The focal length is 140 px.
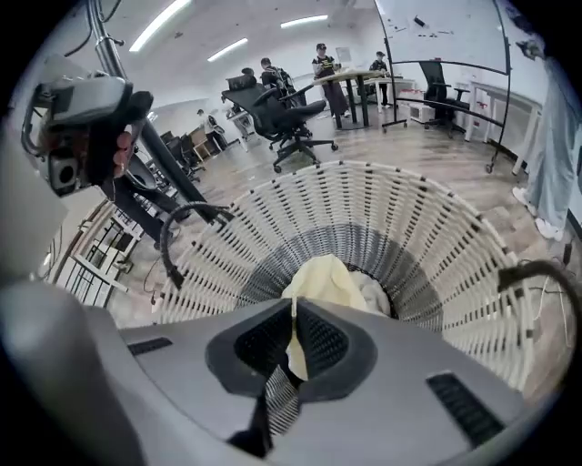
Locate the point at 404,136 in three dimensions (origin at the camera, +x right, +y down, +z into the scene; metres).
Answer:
(1.205, -1.070, 1.109)

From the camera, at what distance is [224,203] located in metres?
1.224

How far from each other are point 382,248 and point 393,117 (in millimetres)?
2960

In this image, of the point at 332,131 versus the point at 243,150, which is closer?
the point at 332,131

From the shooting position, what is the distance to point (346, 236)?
1.008 feet

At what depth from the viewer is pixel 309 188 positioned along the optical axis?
24.0cm

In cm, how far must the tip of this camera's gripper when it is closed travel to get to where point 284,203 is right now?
18.0

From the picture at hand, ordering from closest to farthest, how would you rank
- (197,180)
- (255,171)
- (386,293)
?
(386,293) < (255,171) < (197,180)

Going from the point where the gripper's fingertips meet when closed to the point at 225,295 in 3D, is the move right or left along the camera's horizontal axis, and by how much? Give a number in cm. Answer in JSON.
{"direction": "left", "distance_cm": 12.2}

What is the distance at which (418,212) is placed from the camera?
0.151m

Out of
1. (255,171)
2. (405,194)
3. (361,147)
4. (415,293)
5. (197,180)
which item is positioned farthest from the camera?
(197,180)

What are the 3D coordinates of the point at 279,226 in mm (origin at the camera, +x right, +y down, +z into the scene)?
(-32, -12, 276)

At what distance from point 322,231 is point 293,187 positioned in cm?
12.3

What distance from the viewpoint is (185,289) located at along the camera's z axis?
0.532 ft

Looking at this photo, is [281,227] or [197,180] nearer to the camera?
[281,227]

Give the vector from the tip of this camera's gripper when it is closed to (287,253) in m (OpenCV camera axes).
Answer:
(-0.012, -0.003, 0.218)

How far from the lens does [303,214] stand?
0.272 metres

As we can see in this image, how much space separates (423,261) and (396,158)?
1.081m

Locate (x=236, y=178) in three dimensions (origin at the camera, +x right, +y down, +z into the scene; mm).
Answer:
(-717, -652, 1549)

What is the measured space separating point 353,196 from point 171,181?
18.15 inches

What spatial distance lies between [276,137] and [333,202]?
125.9cm

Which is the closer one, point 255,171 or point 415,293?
point 415,293

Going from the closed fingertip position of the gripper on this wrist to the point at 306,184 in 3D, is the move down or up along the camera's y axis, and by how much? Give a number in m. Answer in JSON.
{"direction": "up", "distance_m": 0.138}

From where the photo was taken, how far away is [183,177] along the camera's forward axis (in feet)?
1.026

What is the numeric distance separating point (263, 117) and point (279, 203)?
1165 mm

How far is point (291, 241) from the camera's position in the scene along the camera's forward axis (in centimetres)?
30.9

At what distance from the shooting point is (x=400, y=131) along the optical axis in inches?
47.93
